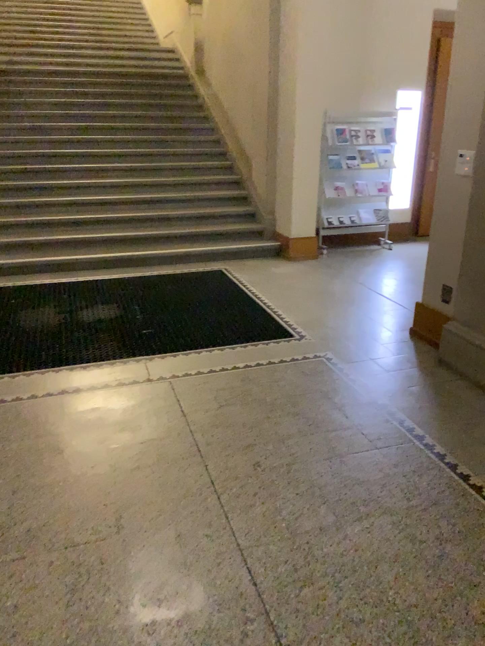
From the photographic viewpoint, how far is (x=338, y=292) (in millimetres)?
4789

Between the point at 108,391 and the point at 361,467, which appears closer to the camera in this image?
the point at 361,467

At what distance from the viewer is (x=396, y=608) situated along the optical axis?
168 cm

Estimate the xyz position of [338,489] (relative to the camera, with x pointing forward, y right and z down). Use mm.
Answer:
(2229, 405, 726)

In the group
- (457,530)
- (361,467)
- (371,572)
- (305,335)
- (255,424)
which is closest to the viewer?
(371,572)

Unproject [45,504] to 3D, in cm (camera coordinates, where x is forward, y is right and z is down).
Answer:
(214, -79, 76)

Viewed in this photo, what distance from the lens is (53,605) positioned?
1.69m

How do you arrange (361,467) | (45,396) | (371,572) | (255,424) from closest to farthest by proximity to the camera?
(371,572) < (361,467) < (255,424) < (45,396)

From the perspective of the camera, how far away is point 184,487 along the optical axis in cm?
225

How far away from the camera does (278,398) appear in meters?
2.96

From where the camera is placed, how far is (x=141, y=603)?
5.58ft

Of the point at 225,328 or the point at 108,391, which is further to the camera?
the point at 225,328

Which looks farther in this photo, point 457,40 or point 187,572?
point 457,40

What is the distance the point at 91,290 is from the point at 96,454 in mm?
2635

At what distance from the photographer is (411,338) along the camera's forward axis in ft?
12.2

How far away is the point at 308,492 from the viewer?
221 centimetres

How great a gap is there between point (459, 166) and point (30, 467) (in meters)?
2.86

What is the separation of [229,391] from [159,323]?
1.23 m

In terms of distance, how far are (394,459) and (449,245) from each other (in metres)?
1.56

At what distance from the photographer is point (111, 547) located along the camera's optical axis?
6.31 ft

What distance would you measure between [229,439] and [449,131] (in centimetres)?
229

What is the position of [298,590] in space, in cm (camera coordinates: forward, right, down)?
(174, 18, 90)

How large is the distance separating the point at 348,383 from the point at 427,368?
564 millimetres
